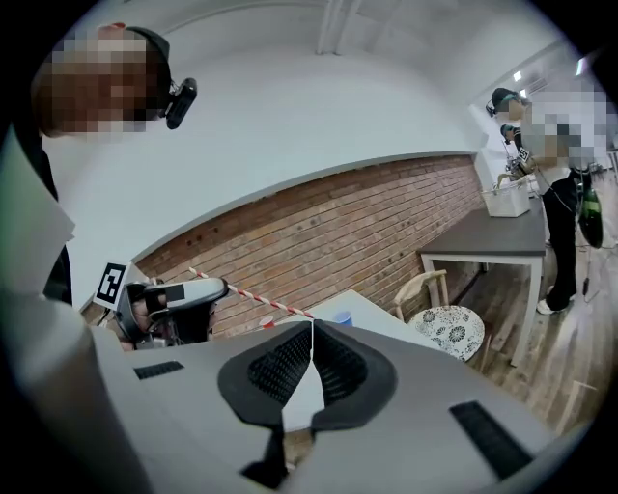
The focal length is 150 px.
What's the range from the camera to the point at (x=212, y=280)?
(a) 0.308 m (b) 0.084 m (c) 0.161 m
(c) 0.161 m
From the camera, how far is the point at (x=409, y=358)?
(a) 0.084 m (b) 0.141 m (c) 0.050 m (d) 0.030 m
(c) 0.050 m
Camera-to-point at (x=255, y=204) range?
(a) 0.807 m (b) 1.297 m
(a) 0.807 m
From the camera, how far is the point at (x=212, y=184)?
(a) 0.636 m (b) 0.323 m (c) 1.253 m (d) 2.466 m
(a) 0.636 m
Tell me the distance between the point at (x=394, y=173) and the point at (x=238, y=345).
(a) 2.850 m (b) 1.302 m (c) 6.241 m (d) 0.595 m
(b) 1.302 m
Depth-wise, which is further back, the point at (x=335, y=278) or the point at (x=238, y=345)?
(a) the point at (x=335, y=278) (b) the point at (x=238, y=345)
(a) the point at (x=335, y=278)
Camera distance of the point at (x=394, y=173)?
(a) 0.973 m (b) 5.416 m (c) 3.056 m (d) 1.725 m
(a) 0.973 m
